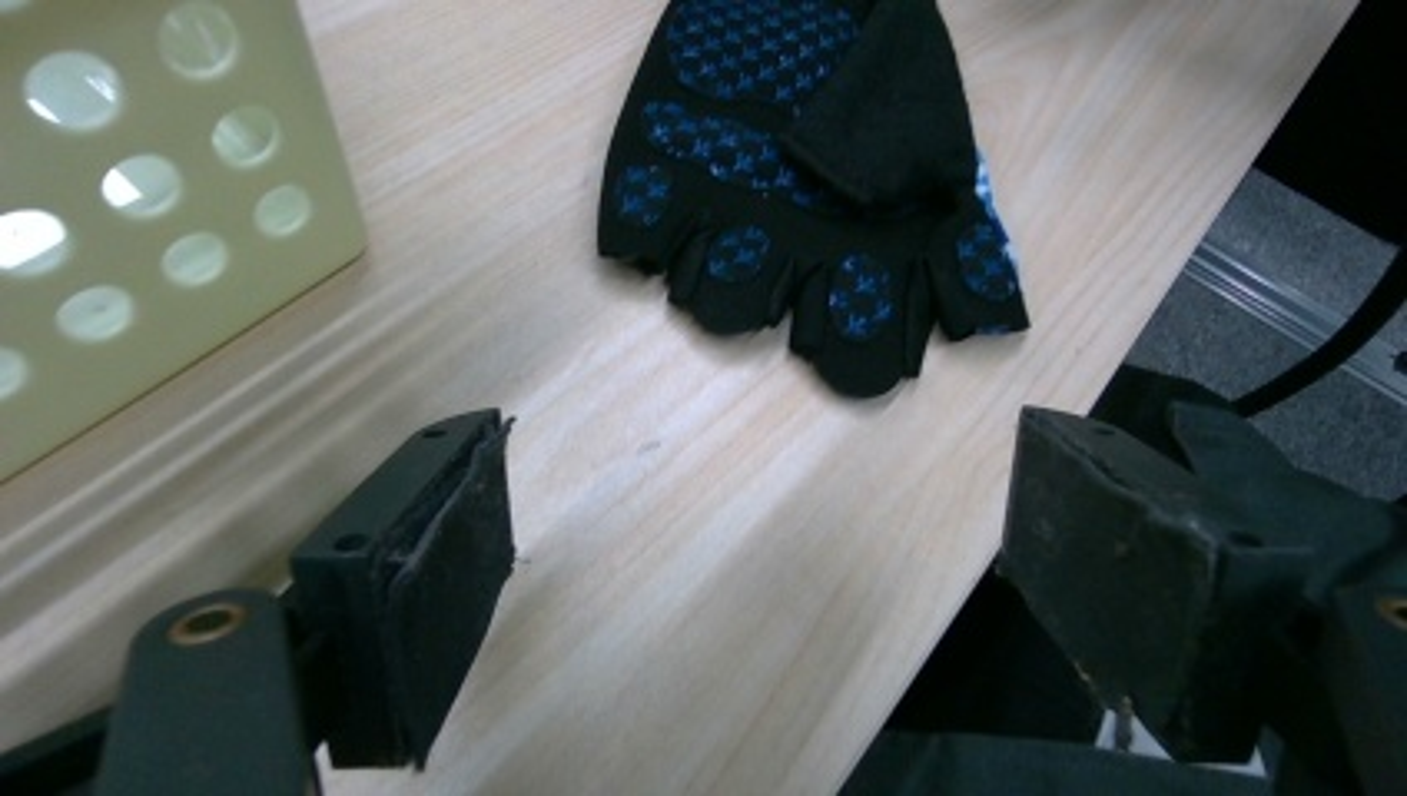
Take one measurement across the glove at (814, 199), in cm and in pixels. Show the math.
True span ≈ 8.5 cm
Opposite edges: (602, 199), (990, 199)
Span in the image = 990 - 602 = 388 px
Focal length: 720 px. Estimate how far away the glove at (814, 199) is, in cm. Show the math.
Distance = focal length * true span / span in the image = 720 * 8.5 / 388 = 15.8 cm
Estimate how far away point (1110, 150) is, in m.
0.192
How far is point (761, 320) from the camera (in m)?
0.140
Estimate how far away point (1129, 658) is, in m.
0.072
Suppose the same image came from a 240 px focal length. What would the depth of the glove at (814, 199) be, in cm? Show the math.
Distance = focal length * true span / span in the image = 240 * 8.5 / 388 = 5.3 cm
